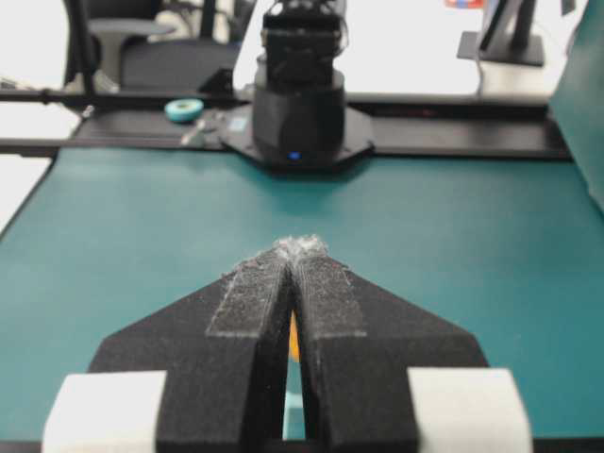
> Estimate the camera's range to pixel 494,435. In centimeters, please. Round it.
8 cm.
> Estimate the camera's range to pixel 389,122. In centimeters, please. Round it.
84 cm.
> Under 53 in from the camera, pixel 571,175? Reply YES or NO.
YES.
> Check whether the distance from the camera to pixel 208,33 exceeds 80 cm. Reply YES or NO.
YES.
